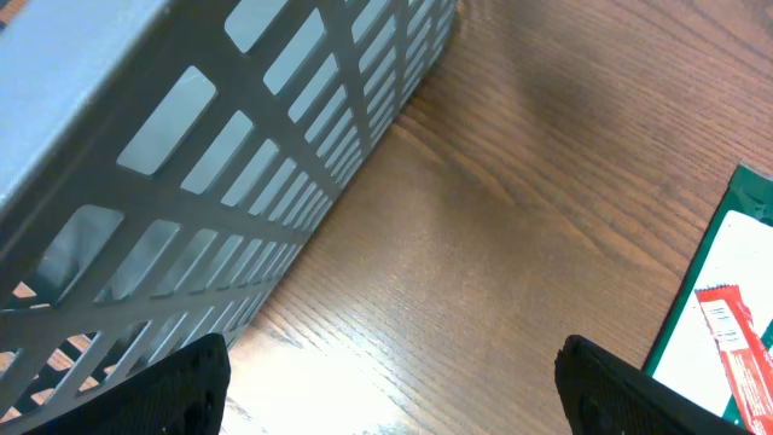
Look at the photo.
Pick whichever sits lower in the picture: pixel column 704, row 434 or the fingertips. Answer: pixel column 704, row 434
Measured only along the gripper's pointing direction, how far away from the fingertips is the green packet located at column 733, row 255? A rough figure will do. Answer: 18 cm
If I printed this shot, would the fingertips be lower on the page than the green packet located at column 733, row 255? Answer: yes
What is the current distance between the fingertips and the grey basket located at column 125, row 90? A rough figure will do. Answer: 8 cm
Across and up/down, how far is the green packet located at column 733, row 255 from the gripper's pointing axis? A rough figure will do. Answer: 26 cm to the right, 8 cm down
